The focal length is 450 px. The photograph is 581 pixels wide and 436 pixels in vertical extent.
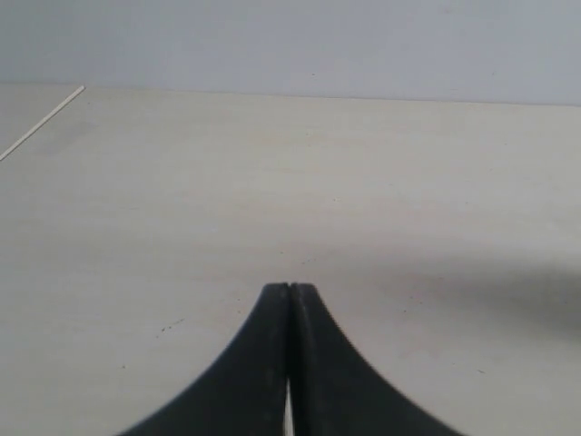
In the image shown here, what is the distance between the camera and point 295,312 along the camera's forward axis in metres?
0.098

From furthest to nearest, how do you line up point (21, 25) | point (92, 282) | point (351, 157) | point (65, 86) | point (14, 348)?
point (65, 86)
point (21, 25)
point (351, 157)
point (92, 282)
point (14, 348)

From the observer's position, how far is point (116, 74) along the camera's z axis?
0.647 metres

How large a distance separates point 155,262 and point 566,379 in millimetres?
304

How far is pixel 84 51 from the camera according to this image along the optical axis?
2.066ft

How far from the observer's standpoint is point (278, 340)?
0.286 feet

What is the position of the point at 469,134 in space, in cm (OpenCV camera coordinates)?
(22.3, -7.7, 55.5)

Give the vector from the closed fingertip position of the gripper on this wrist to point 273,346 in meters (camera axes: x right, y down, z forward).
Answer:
(-0.005, -0.004, -0.035)

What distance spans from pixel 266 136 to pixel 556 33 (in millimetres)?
390

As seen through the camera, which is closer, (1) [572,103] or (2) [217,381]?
(2) [217,381]

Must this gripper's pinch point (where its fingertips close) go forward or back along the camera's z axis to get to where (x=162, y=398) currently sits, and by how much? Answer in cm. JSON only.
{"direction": "forward", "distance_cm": 15.5}

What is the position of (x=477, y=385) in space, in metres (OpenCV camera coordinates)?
(0.119, 0.118, 0.284)

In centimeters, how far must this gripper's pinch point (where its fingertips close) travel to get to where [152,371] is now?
20.7

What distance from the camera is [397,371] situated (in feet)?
0.956

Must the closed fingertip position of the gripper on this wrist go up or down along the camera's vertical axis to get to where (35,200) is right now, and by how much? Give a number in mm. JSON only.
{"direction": "up", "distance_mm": 29}

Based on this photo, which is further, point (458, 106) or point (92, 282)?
point (458, 106)

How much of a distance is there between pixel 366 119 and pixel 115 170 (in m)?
0.315

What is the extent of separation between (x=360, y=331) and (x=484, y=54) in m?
0.448

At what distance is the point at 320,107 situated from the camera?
0.617 m

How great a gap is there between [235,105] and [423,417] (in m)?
0.586

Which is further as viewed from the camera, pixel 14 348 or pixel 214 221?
pixel 214 221

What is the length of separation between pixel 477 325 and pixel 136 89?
1.808ft

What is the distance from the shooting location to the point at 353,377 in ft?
0.244

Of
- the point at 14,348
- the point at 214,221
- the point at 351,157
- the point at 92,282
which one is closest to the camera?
the point at 14,348

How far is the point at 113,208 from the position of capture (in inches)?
16.79

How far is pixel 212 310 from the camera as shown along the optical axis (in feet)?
1.080

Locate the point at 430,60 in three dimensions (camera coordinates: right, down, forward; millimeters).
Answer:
(190, -184, 604)
